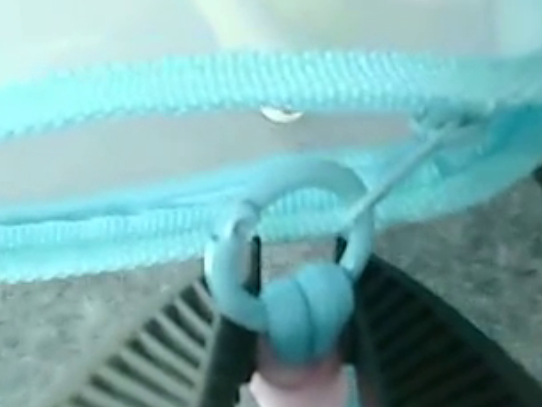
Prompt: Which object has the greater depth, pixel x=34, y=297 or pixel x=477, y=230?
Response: pixel x=34, y=297

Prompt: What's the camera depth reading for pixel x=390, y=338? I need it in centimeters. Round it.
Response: approx. 11 centimetres

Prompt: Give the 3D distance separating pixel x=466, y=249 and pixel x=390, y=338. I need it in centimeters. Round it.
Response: approx. 12 centimetres

